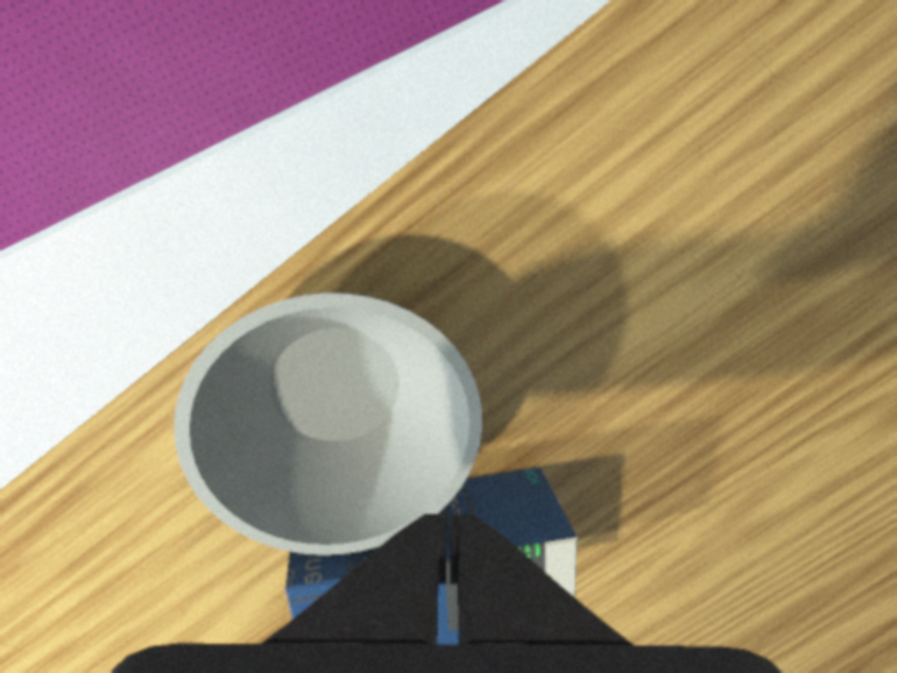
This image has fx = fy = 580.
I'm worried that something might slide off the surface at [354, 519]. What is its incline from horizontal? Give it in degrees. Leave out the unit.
65
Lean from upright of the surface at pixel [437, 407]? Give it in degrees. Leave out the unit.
32
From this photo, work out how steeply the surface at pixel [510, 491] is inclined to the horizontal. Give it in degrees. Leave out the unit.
90
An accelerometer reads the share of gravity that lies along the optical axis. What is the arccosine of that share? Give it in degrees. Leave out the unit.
25
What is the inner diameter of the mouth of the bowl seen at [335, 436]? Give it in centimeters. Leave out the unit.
8.0
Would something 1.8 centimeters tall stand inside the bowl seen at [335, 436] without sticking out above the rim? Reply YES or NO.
YES.
